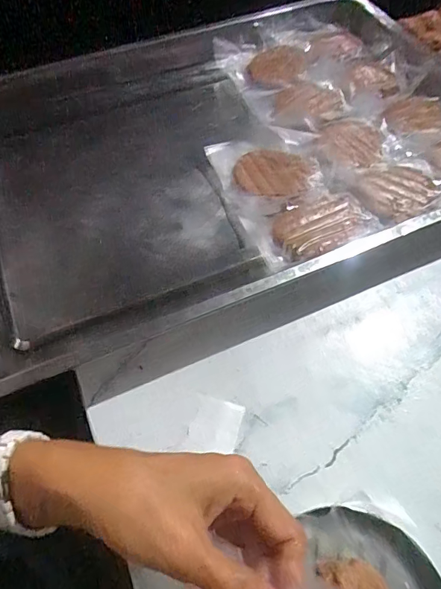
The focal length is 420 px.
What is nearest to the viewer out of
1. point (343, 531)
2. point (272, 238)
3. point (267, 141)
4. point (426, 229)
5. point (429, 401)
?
point (343, 531)

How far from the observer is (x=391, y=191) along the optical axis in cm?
40.5

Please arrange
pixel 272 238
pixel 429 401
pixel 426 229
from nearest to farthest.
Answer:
pixel 429 401 → pixel 426 229 → pixel 272 238

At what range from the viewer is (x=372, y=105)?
1.564 ft

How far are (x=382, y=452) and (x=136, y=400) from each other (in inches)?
7.39

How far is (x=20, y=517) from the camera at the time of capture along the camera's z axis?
0.22 metres

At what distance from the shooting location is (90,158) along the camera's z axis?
480mm

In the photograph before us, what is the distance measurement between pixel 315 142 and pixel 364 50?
0.20m

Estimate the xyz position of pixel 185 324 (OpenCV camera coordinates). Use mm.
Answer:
(-29, 26, 358)

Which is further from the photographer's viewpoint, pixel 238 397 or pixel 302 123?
pixel 302 123

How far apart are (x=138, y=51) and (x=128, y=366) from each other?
0.36 metres

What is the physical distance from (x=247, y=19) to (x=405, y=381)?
0.47m

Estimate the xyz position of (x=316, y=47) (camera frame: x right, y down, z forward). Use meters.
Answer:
(0.124, -0.318, 0.542)

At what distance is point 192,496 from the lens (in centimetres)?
20.0

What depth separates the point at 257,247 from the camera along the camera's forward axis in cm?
39.5

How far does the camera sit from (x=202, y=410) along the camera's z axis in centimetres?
32.4

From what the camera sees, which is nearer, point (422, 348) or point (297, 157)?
point (422, 348)

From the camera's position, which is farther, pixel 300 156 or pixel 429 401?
pixel 300 156

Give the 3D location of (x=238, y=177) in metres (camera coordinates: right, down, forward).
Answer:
(0.018, -0.119, 0.428)

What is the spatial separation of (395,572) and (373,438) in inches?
3.22

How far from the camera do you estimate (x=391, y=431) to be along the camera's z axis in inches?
12.19

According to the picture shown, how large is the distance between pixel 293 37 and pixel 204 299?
0.40 meters

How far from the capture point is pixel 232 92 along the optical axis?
0.51 metres
